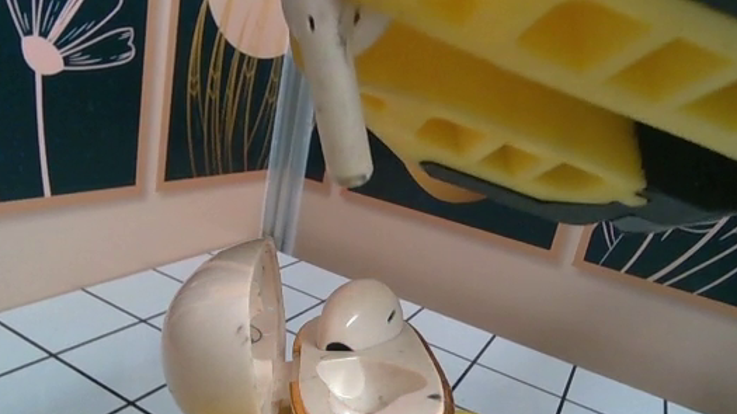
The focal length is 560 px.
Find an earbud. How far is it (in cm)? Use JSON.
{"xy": [362, 316], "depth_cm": 8.6}
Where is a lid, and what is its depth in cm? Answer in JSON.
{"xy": [225, 322], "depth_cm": 6.8}
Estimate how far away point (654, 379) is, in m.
0.683
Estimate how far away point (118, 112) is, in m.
0.593
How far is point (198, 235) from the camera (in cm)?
76.4
